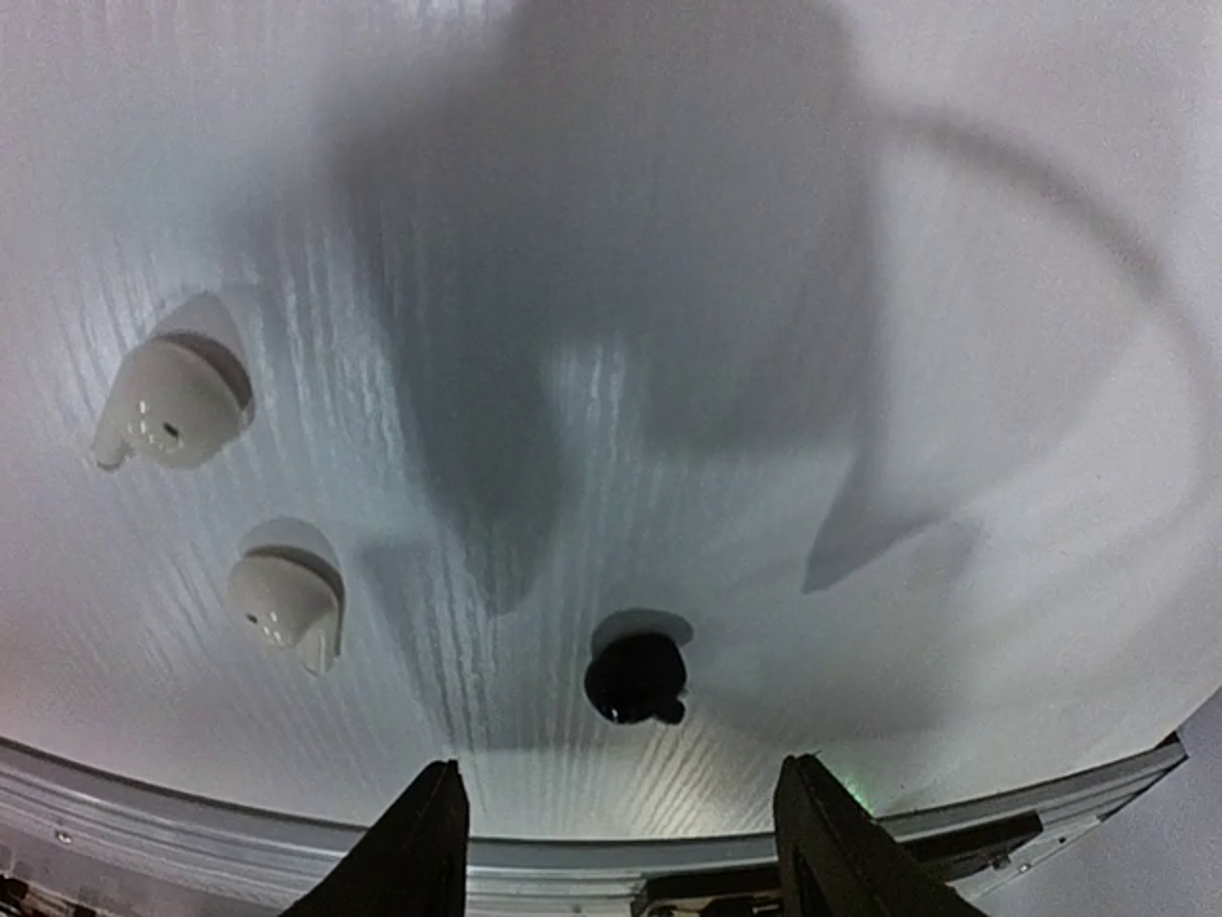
Query: If the seated earbud seen at (287, 593) is towed to the left on screen, is it being pulled toward the black earbud seen at (638, 677)?
Result: no
Query: Which direction, right or left, should a viewer glance to move from the black earbud seen at (638, 677) over to the seated earbud seen at (287, 593) in this picture?
Result: left
